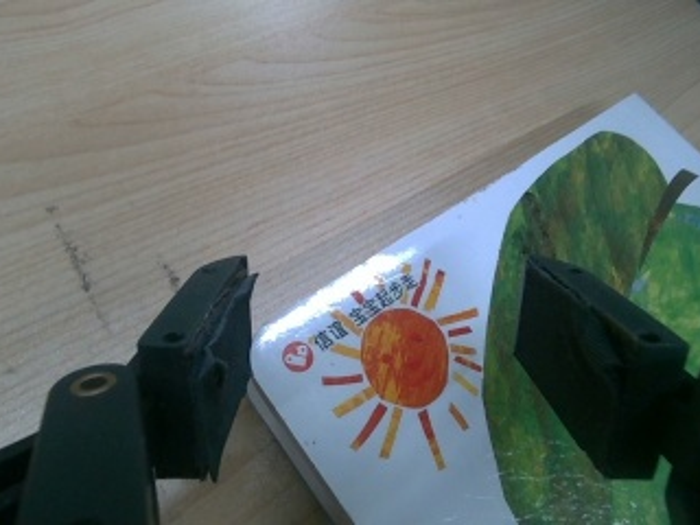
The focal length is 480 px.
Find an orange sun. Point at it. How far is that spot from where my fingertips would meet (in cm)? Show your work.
Where the fingertips would meet: pixel (375, 294), depth ≈ 11.4 cm
Orange sun: pixel (407, 355), depth ≈ 11.0 cm
Ahead = object depth - fingertip depth = 11.0 - 11.4 = -0.4 cm
Right of the fingertips ≈ 0.7 cm
Down from the fingertips ≈ 1.4 cm
Straight-line distance = √(ahead² + right² + down²) = √((-0.4)² + 0.7² + 1.4²) = 1.6 cm
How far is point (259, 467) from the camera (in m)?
0.122
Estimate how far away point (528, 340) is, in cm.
9.6
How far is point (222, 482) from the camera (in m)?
0.119
